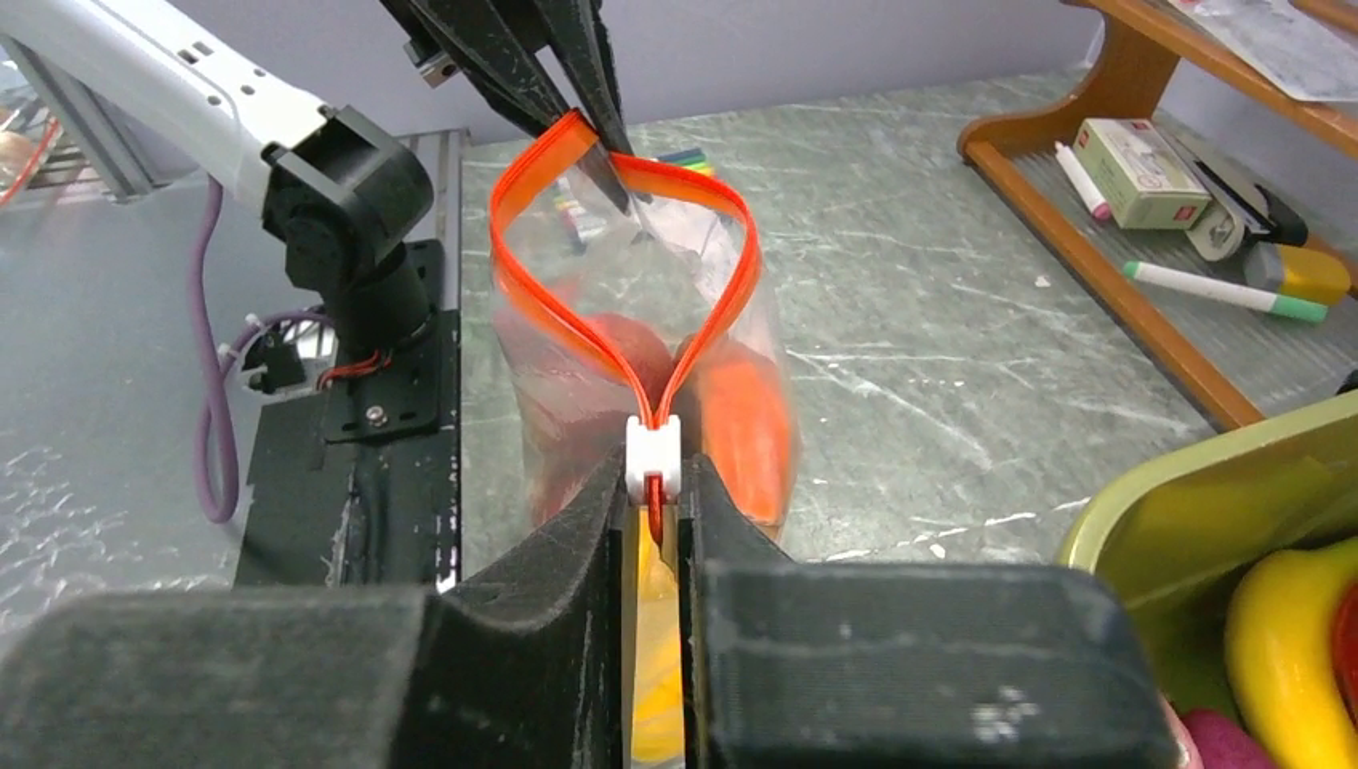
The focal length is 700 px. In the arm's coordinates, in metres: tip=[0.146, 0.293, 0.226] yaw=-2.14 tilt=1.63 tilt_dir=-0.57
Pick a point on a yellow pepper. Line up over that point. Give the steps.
Yellow pepper: pixel (1289, 593)
Spot straight below the gripper: (664, 468)
Gap right in the picture ≈ 0.249 m
Gap up in the picture ≈ 0.044 m (measured parallel to the ground, though from here the point appears below the landing spot)
Picture right, in the arm's axes = (cos(yaw), sin(yaw)) = (cos(-2.14), sin(-2.14)) = (-0.539, -0.842)
Picture up, in the arm's axes = (-sin(yaw), cos(yaw)) = (0.842, -0.539)
Move = gap right · picture right + gap up · picture up = 0.249 · (-0.539, -0.842) + 0.044 · (0.842, -0.539) = (-0.097, -0.233) m
Goal = tip + move = (0.146, 0.293) + (-0.097, -0.233) = (0.049, 0.060) m
Length of the move = √((-0.097)² + (-0.233)²) = 0.252 m
Already lined up (within 0.02 m)? 0.252 ≥ 0.02, so no
